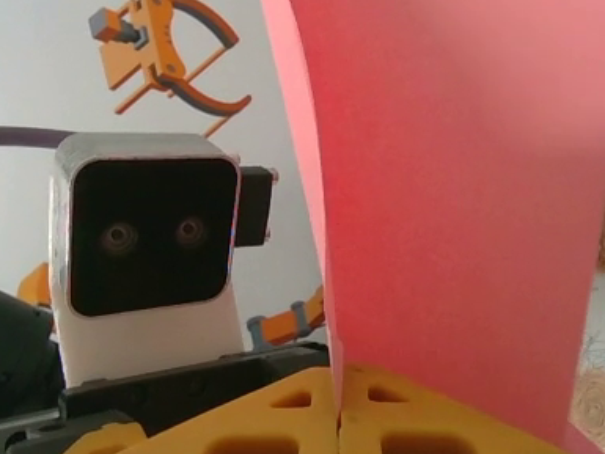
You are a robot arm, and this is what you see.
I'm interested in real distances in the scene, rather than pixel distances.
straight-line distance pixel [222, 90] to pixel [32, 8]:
207 millimetres
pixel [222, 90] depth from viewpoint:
683 millimetres
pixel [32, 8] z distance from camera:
622 millimetres
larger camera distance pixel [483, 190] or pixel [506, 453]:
pixel [483, 190]
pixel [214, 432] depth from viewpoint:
74 millimetres
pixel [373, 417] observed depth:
76 millimetres
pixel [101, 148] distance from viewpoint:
156 millimetres
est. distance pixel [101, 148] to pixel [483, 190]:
101 millimetres
